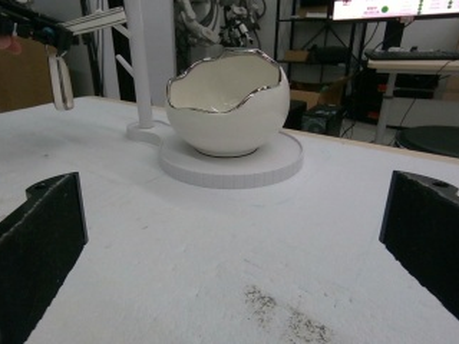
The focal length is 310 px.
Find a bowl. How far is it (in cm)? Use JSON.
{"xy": [227, 99], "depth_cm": 38.7}
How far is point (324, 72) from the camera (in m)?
3.036
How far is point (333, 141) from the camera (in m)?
0.410
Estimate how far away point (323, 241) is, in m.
0.223
